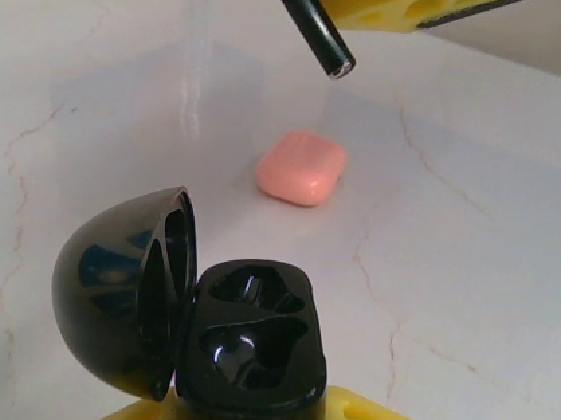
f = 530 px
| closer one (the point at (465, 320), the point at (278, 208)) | The point at (465, 320) |
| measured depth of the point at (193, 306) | 8.2 centimetres |
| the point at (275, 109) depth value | 39.4 centimetres |
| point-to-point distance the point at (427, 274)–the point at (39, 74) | 30.5 centimetres |
